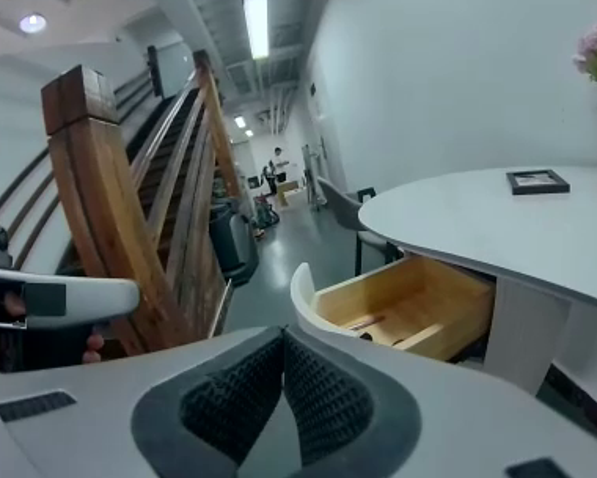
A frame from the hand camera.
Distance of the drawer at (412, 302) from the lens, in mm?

The drawer at (412, 302) sits about 562mm away.

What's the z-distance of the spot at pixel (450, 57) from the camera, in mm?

It's about 693mm away.

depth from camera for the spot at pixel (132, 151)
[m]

Maybe 2.698m.

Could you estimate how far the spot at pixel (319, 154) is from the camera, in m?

Maybe 3.742m.

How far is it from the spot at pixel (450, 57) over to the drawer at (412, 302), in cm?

Around 92.4cm, point to point.

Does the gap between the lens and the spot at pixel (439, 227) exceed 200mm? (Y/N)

Y

